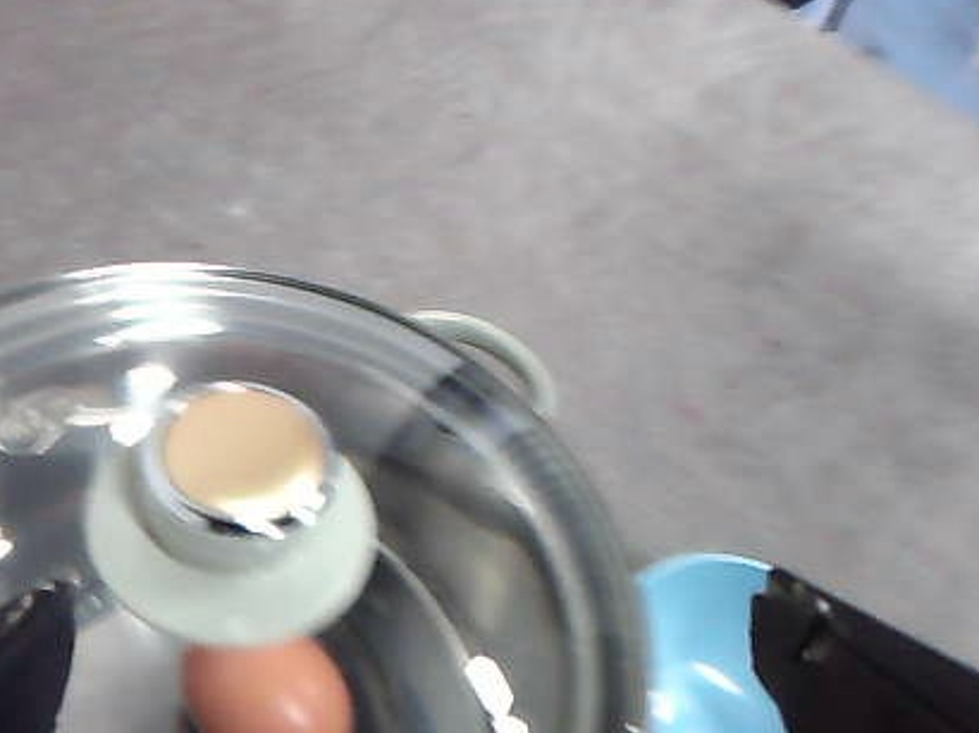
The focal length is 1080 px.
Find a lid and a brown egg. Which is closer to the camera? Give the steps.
Lid: at (225, 423), depth ≈ 26.2 cm
Brown egg: at (273, 710), depth ≈ 33.0 cm
Depths: 26.2 < 33.0
Closer to the camera: lid
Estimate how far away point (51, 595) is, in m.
0.12
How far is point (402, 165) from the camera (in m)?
0.65
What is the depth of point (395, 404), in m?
0.36
